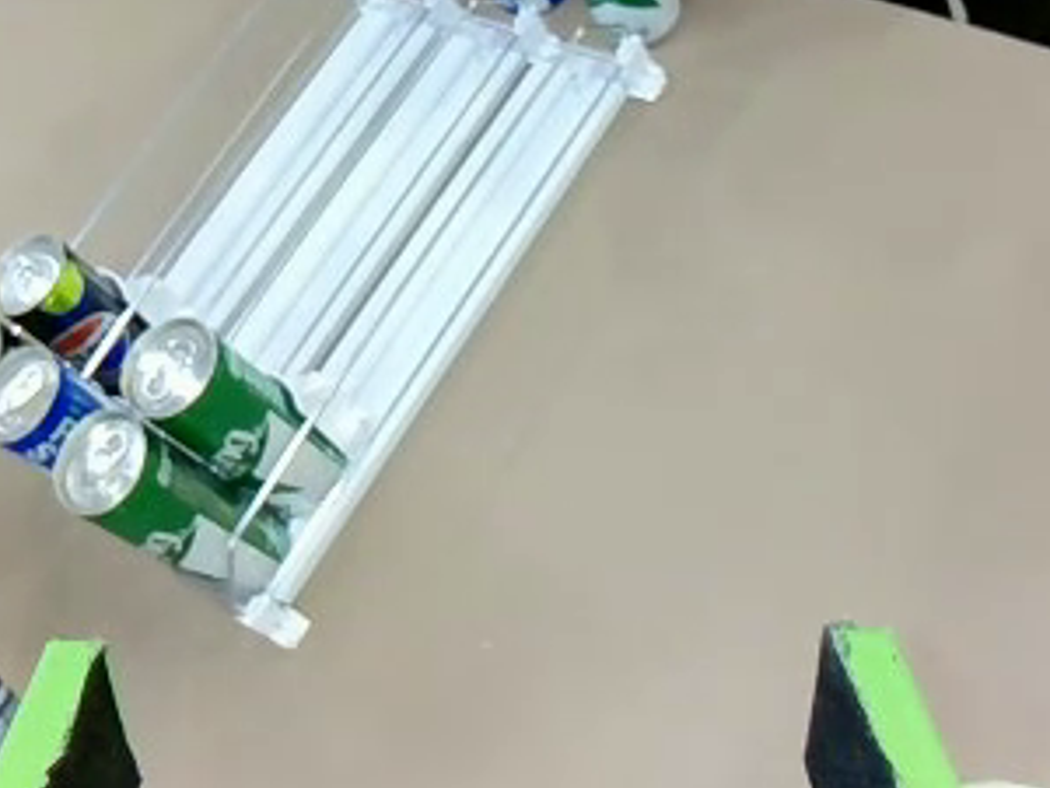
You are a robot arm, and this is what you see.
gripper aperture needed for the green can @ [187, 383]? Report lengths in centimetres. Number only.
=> 4.9
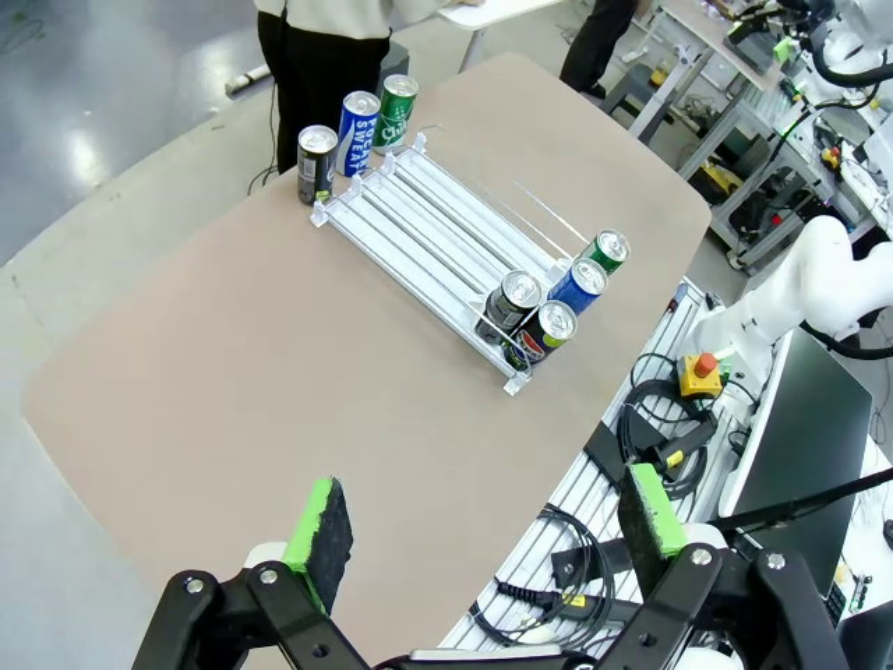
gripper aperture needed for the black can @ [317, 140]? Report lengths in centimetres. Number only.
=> 5.0
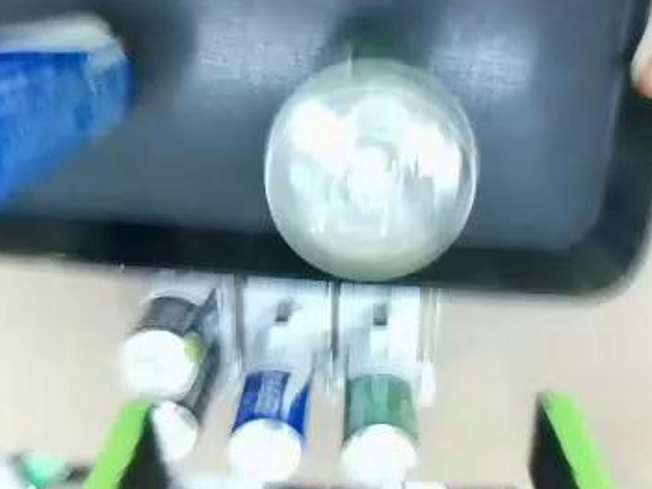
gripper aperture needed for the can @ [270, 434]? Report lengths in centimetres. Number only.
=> 4.4
